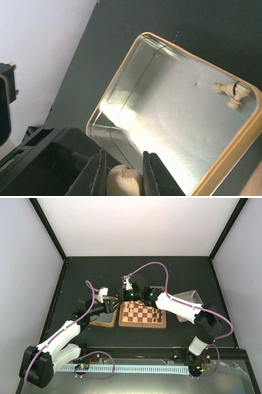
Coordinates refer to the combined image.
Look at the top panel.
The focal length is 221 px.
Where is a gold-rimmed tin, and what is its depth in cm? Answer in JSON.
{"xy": [166, 122], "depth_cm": 31.0}
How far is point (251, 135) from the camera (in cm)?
21.1
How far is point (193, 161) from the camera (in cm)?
27.1
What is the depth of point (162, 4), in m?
0.371
